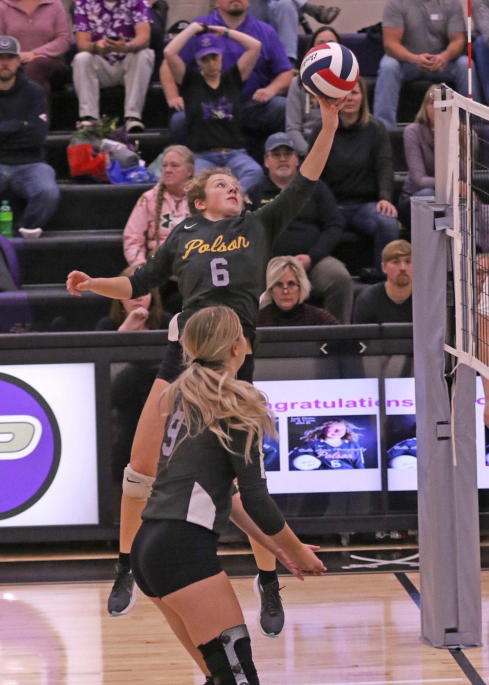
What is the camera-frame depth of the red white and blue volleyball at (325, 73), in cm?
779.3
